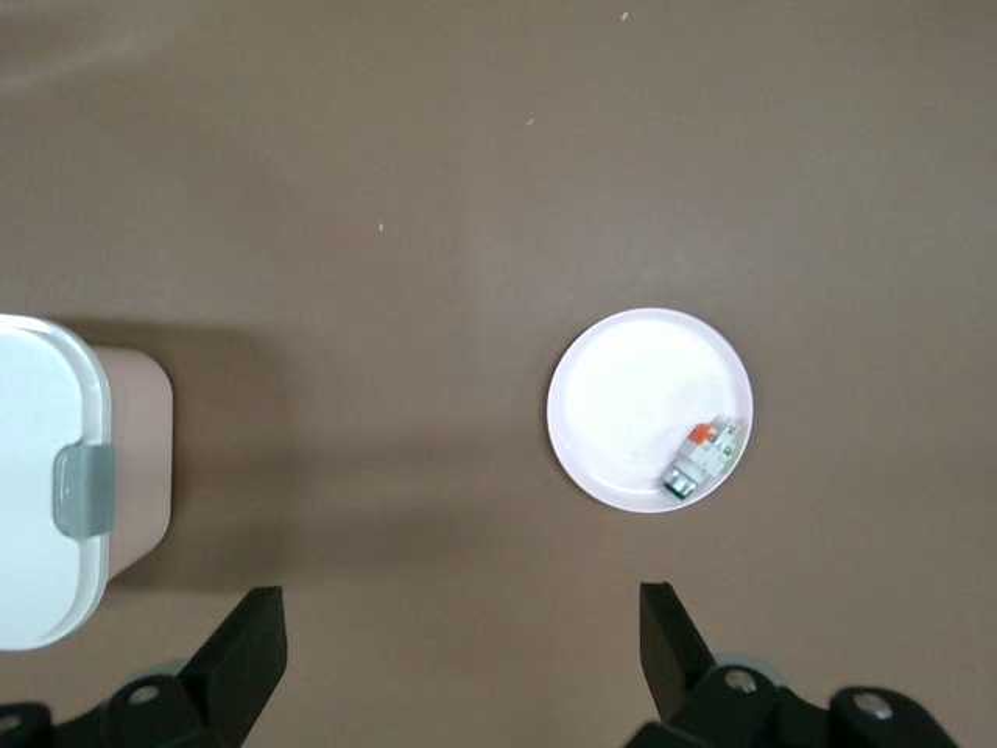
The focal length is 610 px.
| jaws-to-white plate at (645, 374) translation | 14.7 centimeters to the right; 1.5 centimeters up; 39.6 centimeters forward |
